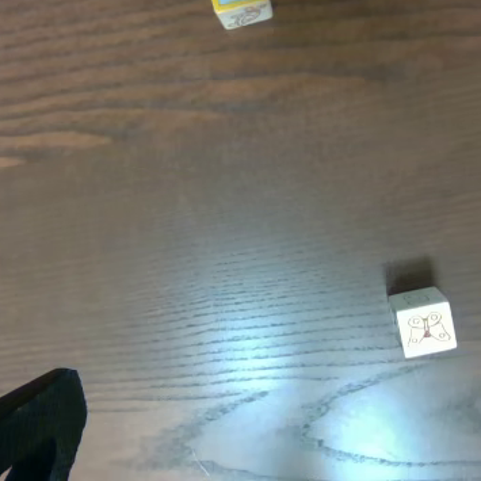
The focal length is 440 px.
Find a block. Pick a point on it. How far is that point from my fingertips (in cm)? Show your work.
Where the fingertips would meet: pixel (277, 393), depth ≈ 9.5 cm
Block: pixel (420, 305), depth ≈ 24.8 cm
Ahead = object depth − fingertip depth = 24.8 − 9.5 = 15.3 cm
Right of the fingertips ≈ 7.9 cm
Down from the fingertips ≈ 0.4 cm
Distance = √(ahead² + right² + down²) = √(15.3² + 7.9² + 0.4²) = 17.2 cm
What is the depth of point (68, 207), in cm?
28.4
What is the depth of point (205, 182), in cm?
27.5
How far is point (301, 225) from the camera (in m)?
0.276
